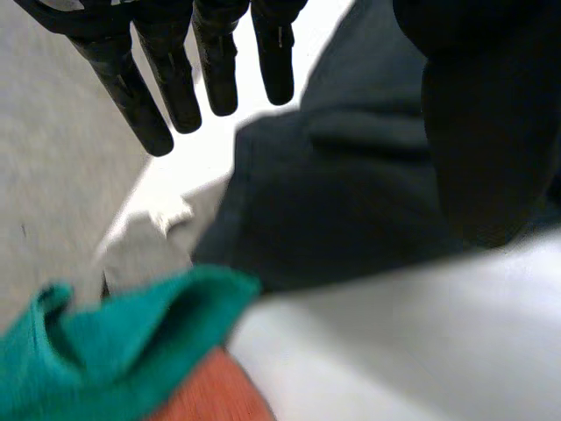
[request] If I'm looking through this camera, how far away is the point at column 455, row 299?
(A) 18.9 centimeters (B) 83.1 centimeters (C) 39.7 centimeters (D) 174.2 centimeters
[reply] (A) 18.9 centimeters
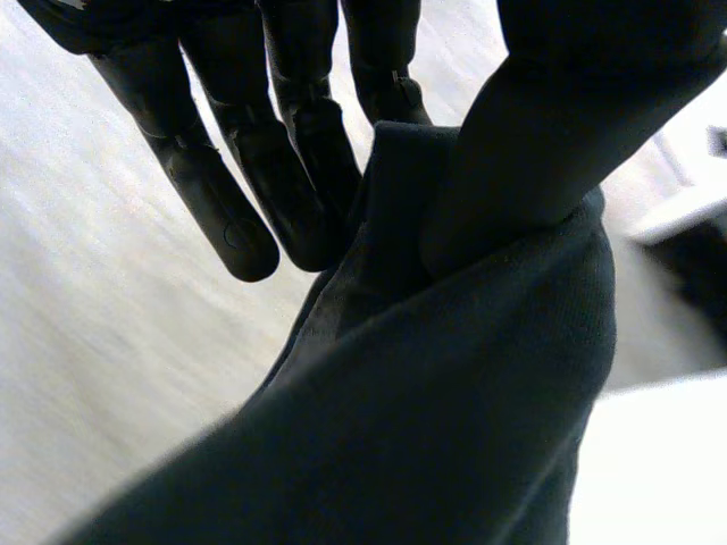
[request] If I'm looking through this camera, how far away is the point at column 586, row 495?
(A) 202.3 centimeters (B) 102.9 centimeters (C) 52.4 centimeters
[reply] (C) 52.4 centimeters
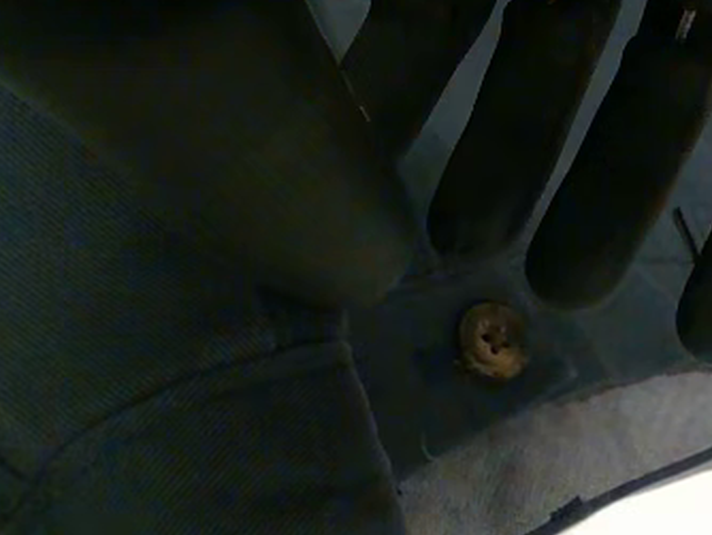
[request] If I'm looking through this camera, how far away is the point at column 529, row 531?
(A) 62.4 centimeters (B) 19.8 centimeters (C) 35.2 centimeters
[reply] (B) 19.8 centimeters
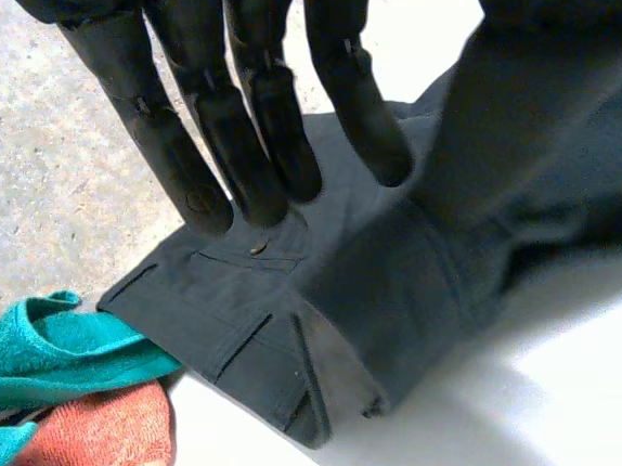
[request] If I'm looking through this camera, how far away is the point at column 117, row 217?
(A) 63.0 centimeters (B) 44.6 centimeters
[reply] (A) 63.0 centimeters
